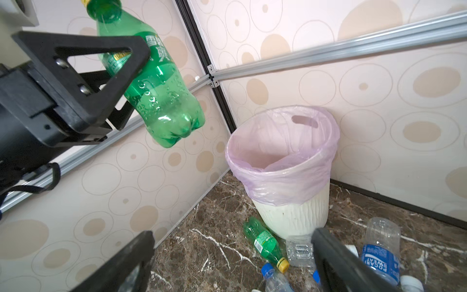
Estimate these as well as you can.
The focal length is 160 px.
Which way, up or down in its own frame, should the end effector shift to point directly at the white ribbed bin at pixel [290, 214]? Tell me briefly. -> The gripper should go down.
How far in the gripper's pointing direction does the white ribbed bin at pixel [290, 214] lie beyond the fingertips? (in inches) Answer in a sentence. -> Along the tool axis, the white ribbed bin at pixel [290, 214] sits beyond the tool tip by 8.8 inches.
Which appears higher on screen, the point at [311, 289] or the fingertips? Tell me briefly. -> The fingertips are higher in the picture.
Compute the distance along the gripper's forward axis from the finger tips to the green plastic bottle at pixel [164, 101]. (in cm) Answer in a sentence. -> Projected onto the approach axis, the distance from the fingertips to the green plastic bottle at pixel [164, 101] comes to 10.2 centimetres.
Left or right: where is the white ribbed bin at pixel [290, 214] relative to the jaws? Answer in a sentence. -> Relative to the gripper, the white ribbed bin at pixel [290, 214] is on the right.
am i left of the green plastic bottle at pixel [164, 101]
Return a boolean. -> False
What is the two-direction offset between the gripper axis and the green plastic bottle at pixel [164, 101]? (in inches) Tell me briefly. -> Move 2.6 inches to the left and 2.0 inches up.
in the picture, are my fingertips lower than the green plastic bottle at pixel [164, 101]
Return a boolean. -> True.
